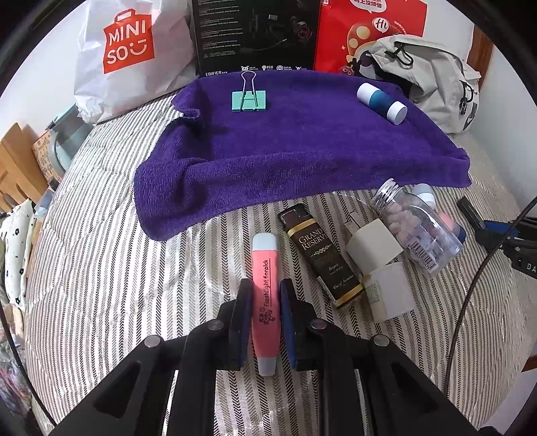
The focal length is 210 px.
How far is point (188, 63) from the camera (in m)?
0.25
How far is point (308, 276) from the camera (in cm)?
13.0
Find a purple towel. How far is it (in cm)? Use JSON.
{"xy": [302, 158], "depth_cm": 13.2}
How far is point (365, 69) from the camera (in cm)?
26.1
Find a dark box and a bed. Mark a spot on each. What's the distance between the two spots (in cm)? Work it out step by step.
Dark box: pixel (319, 255), depth ≈ 12.7 cm
Bed: pixel (101, 268), depth ≈ 12.8 cm
Gap in the image plane ≈ 17.0 cm
Depth gap = 12.8 − 12.7 = 0.1 cm
Straight-line distance = √(gap in the image plane² + depth gap²) = √(17.0² + 0.1²) = 17.0 cm
